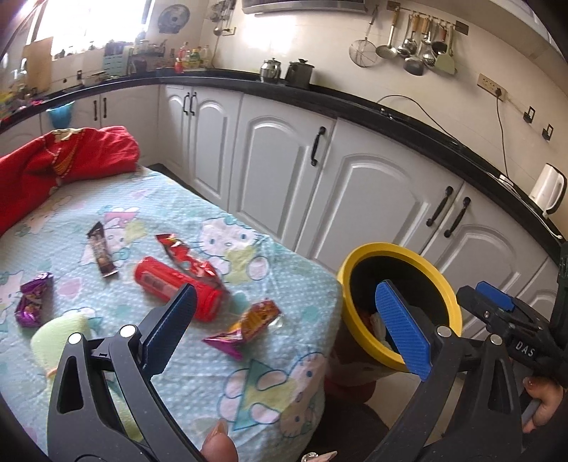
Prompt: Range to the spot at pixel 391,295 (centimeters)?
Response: I'd say 9.5 cm.

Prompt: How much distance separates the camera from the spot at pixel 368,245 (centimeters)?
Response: Estimated at 40.7 cm.

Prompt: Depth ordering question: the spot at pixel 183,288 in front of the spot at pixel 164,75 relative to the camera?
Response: yes

